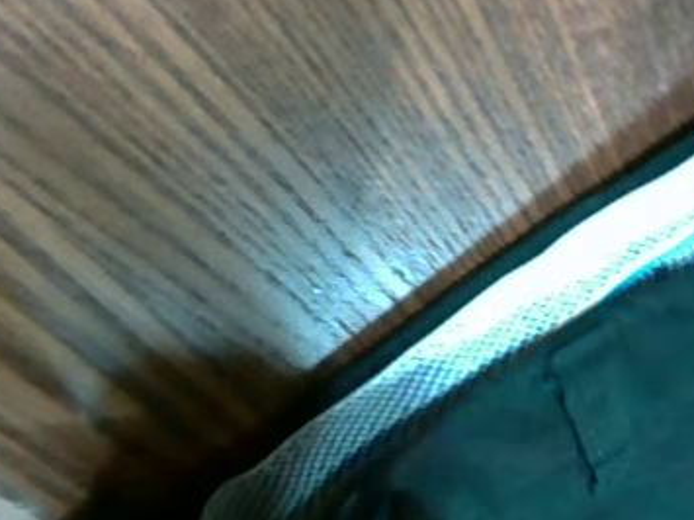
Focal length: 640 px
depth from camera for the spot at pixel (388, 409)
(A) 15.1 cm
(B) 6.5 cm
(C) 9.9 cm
C

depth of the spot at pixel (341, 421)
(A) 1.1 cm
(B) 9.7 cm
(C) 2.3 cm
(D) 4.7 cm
B

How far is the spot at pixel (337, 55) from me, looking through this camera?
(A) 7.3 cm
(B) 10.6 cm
A

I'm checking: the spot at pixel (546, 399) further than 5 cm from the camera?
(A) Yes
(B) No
A

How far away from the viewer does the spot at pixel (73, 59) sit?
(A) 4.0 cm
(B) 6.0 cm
B

